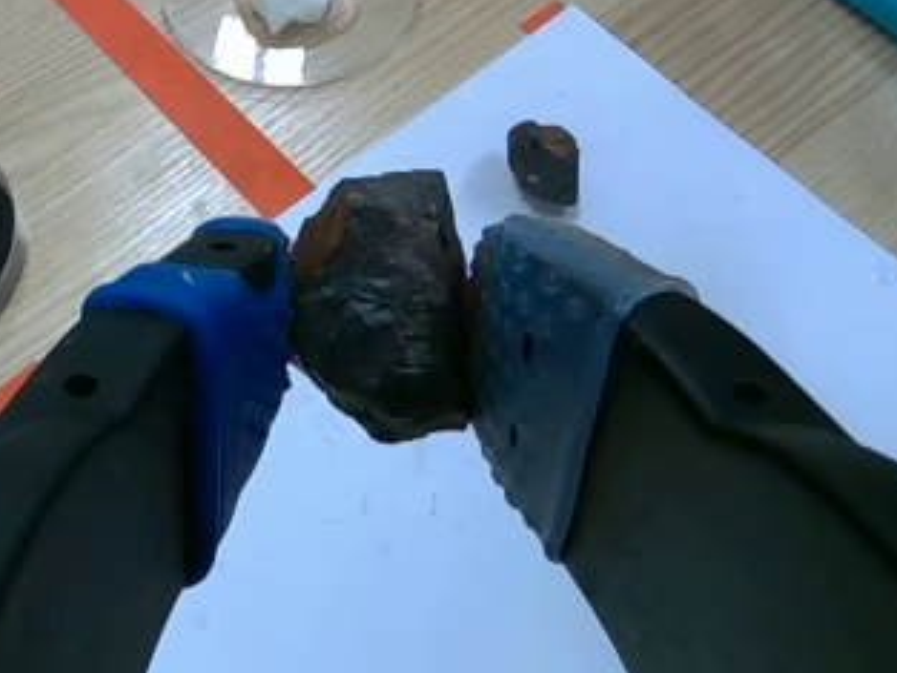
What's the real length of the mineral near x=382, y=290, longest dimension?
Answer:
Approx. 0.03 metres.
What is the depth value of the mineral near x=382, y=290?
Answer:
Approx. 0.14 metres.
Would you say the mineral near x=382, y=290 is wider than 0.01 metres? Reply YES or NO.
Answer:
YES.
